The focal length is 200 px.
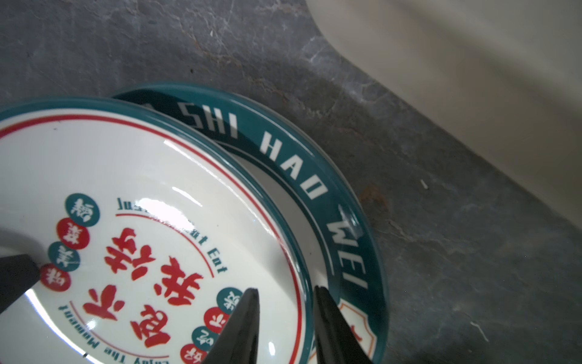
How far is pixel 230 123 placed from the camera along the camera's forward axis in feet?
0.305

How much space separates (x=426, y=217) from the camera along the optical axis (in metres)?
0.110

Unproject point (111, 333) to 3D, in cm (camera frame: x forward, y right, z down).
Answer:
(13.5, -11.5, 9.6)

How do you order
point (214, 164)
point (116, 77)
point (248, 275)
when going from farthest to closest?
point (116, 77)
point (248, 275)
point (214, 164)

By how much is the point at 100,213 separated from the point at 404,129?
169 mm

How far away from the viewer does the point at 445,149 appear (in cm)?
10.1

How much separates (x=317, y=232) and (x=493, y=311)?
11.2 cm

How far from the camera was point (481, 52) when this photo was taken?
85 millimetres

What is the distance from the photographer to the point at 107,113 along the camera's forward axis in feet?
0.292

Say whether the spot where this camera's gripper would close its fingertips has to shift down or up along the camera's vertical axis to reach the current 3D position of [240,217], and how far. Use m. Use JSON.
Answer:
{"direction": "up", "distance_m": 0.034}

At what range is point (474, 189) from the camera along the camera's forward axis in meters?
0.102

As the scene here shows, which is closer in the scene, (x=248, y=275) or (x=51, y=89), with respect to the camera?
(x=248, y=275)

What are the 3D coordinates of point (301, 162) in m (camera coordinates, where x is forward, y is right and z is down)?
(0.089, 0.007, -0.007)

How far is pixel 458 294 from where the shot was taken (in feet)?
0.381

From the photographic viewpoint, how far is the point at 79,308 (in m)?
0.133

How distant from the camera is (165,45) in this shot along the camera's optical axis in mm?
118

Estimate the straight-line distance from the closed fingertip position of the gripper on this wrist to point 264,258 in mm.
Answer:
18

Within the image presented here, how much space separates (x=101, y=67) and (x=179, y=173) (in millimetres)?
103

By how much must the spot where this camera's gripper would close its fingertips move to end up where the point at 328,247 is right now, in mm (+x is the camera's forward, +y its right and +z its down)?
(5, 23, -20)

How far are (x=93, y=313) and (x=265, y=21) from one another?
0.200 m

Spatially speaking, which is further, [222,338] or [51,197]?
[51,197]

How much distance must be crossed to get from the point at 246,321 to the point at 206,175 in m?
0.056

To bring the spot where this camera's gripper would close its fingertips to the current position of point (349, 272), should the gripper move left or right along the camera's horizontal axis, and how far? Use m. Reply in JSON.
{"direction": "right", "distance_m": 0.032}

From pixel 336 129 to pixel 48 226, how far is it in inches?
6.72

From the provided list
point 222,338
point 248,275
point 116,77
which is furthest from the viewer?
point 116,77

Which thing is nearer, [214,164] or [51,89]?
[214,164]

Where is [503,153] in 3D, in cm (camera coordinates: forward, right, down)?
(9.5, 10.2, -1.2)
